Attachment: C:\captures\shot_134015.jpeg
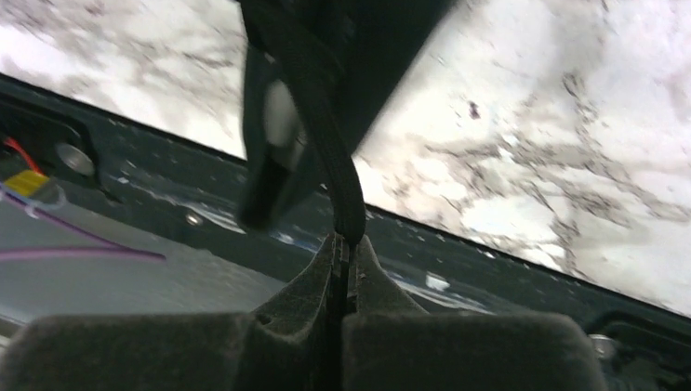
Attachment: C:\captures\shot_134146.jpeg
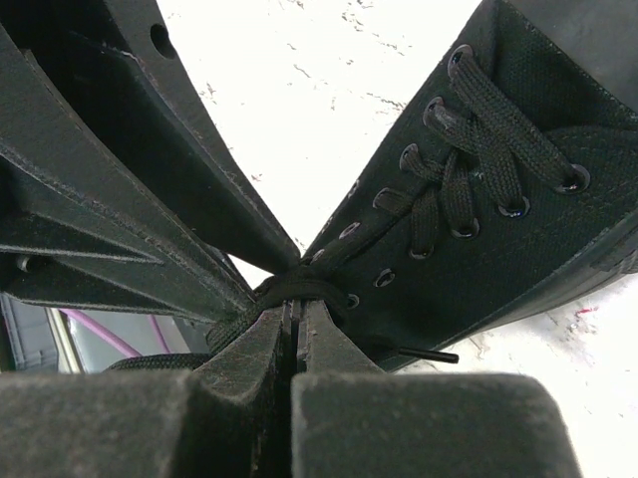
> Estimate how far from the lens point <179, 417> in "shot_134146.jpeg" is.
Roughly 3.3 cm.
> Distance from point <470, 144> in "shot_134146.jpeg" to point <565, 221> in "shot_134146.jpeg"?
Roughly 3.4 cm.
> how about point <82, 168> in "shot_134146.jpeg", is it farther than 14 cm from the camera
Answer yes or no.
No.
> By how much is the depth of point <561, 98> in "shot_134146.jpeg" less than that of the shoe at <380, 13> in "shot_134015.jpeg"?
3.7 cm.
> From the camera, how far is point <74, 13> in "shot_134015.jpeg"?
Roughly 24.2 cm.
